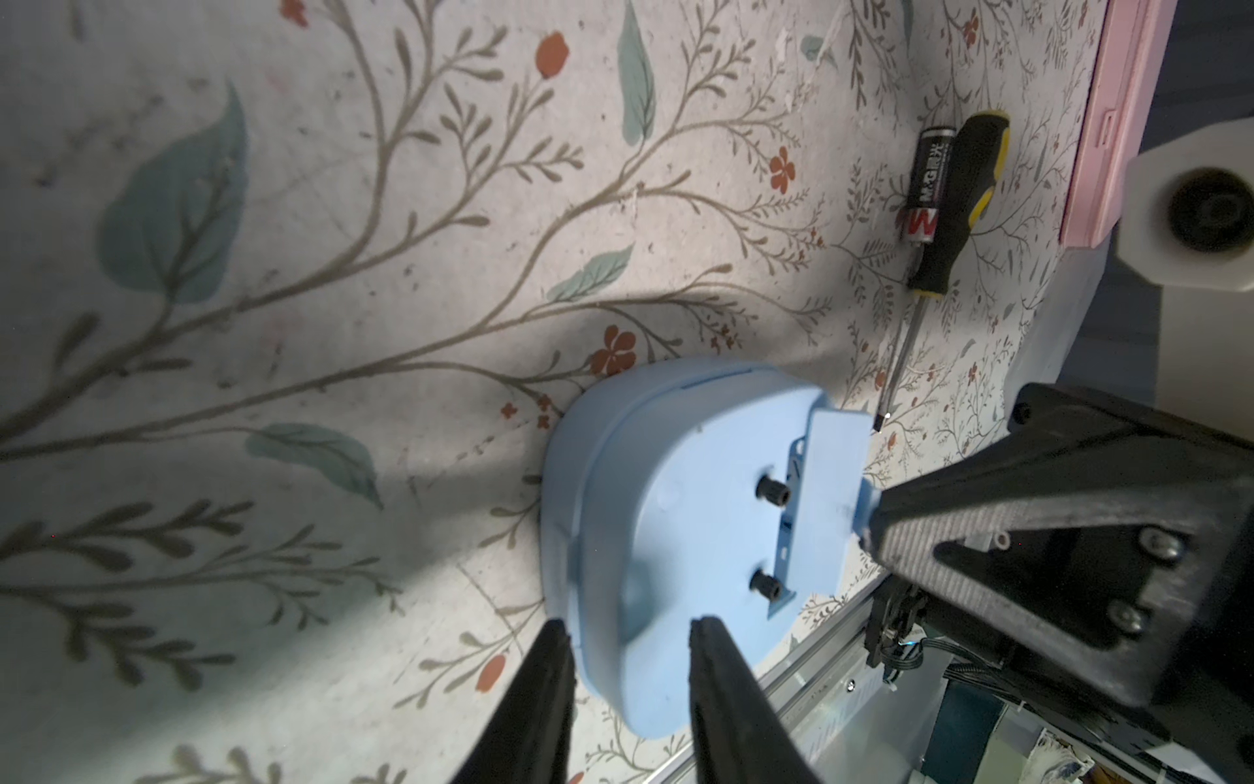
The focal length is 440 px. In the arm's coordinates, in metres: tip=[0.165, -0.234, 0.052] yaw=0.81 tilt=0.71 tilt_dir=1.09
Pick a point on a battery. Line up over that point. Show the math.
Battery: pixel (929, 170)
Where the gripper would land: (625, 640)
Gap right in the image ≈ 0.198 m
Gap up in the image ≈ 0.108 m
Image right, in the arm's axes = (cos(yaw), sin(yaw)) = (cos(0.81), sin(0.81)) = (0.689, 0.724)
Image up, in the arm's axes = (-sin(yaw), cos(yaw)) = (-0.724, 0.689)
Move = gap right · image right + gap up · image up = 0.198 · (0.689, 0.724) + 0.108 · (-0.724, 0.689) = (0.058, 0.218) m
Target = tip + move = (0.165, -0.234) + (0.058, 0.218) = (0.223, -0.016) m
Length of the move = √(0.058² + 0.218²) = 0.226 m
Already lined up (within 0.02 m)? 0.226 ≥ 0.02, so no
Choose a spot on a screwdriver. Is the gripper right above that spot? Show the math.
Screwdriver: pixel (981, 142)
Where the gripper would land: (625, 640)
Gap right in the image ≈ 0.222 m
Gap up in the image ≈ 0.120 m
Image right, in the arm's axes = (cos(yaw), sin(yaw)) = (cos(0.81), sin(0.81)) = (0.689, 0.724)
Image up, in the arm's axes = (-sin(yaw), cos(yaw)) = (-0.724, 0.689)
Move = gap right · image right + gap up · image up = 0.222 · (0.689, 0.724) + 0.120 · (-0.724, 0.689) = (0.066, 0.243) m
Target = tip + move = (0.165, -0.234) + (0.066, 0.243) = (0.231, 0.009) m
Length of the move = √(0.066² + 0.243²) = 0.252 m
Lined up (within 0.02 m)? 0.252 ≥ 0.02, so no
